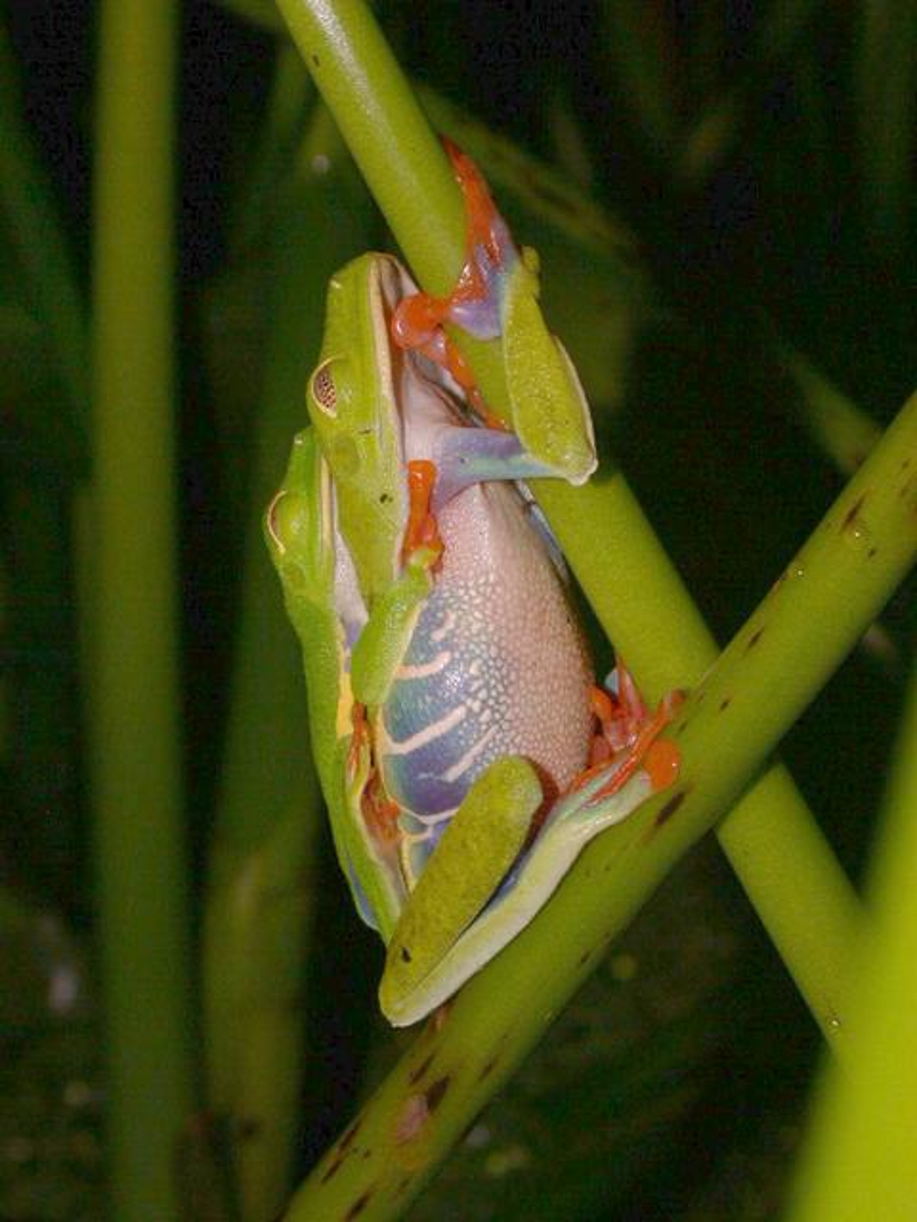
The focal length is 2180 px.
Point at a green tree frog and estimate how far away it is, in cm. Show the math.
Pixel: (449, 617)
Edge pixels: (457, 151), (472, 969)
Size in pixels = √((472 - 457)² + (969 - 151)²) = 818 px
True size ≈ 8.0 cm
Distance from the camera = focal length × true size / size in pixels = 2180 × 8.0 / 818 = 21.3 cm
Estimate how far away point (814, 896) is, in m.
0.17
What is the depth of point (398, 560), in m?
0.21
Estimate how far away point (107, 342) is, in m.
0.21
